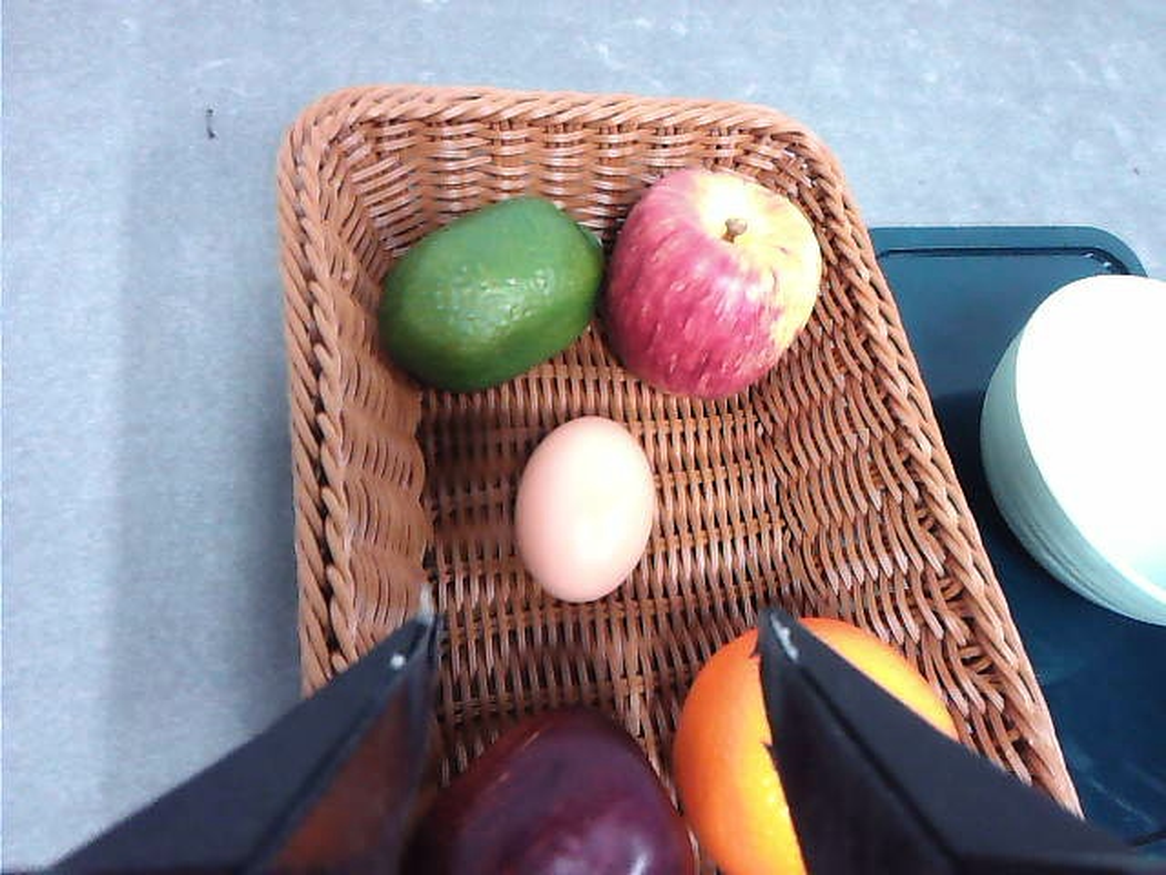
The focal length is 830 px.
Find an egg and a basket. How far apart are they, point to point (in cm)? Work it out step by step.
Egg: pixel (583, 509), depth ≈ 24.7 cm
Basket: pixel (348, 458), depth ≈ 22.5 cm
Gap across the image ≈ 6.5 cm
Depth gap = 24.7 − 22.5 = 2.2 cm
Straight-line distance = √(gap across the image² + depth gap²) = √(6.5² + 2.2²) = 6.9 cm
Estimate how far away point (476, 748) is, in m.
0.250
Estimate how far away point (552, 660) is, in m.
0.265
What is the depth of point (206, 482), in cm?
27.4
